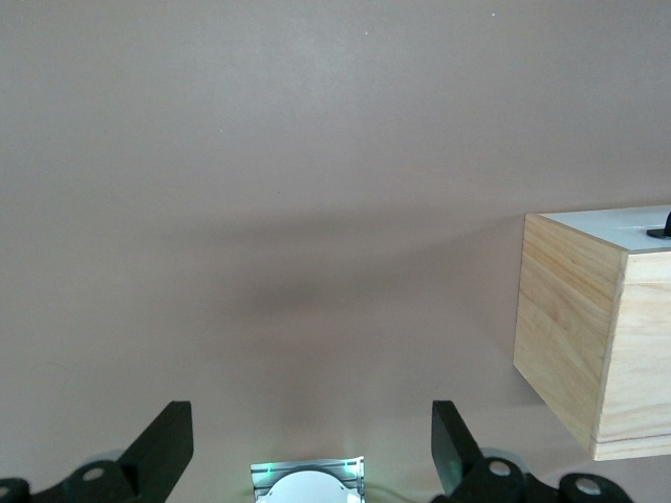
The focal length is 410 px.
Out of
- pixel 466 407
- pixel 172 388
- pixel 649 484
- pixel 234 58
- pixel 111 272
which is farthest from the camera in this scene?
pixel 649 484

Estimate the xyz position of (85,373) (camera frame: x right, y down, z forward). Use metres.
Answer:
(-0.394, 0.183, 0.627)

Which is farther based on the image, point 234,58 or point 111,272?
point 111,272

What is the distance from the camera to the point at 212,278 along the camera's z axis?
59.1 cm

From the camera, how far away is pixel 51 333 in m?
0.60

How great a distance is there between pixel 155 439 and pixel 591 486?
118 mm

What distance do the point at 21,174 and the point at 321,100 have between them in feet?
1.33

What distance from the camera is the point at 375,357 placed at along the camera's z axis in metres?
0.65

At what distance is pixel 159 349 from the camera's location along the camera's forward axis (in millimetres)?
622

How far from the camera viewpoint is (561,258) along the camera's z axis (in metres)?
0.51

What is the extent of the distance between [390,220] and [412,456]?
435mm

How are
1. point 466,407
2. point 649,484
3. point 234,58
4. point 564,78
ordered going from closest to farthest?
point 234,58 → point 564,78 → point 466,407 → point 649,484

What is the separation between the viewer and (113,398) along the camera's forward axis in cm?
64.5

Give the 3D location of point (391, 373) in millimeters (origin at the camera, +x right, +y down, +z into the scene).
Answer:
(86, 192, 662)

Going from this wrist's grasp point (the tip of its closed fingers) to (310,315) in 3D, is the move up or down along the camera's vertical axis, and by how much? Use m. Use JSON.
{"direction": "down", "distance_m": 0.029}

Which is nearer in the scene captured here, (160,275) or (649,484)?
(160,275)

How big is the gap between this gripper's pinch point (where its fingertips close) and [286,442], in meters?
0.59

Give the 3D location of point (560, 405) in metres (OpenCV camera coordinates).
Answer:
(0.289, 0.195, 0.526)

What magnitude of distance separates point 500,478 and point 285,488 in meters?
0.69

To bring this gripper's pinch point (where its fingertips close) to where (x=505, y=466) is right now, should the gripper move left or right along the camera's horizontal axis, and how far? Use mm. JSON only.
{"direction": "right", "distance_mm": 53}

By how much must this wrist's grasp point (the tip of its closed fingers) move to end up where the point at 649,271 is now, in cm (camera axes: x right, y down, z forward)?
(31.7, -4.7, 23.4)

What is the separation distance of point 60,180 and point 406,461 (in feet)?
2.31

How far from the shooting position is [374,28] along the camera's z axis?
1.645 ft

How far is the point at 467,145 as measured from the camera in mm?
554

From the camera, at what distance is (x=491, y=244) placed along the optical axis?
0.60 metres

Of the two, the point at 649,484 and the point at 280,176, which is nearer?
the point at 280,176

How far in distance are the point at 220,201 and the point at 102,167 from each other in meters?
0.16
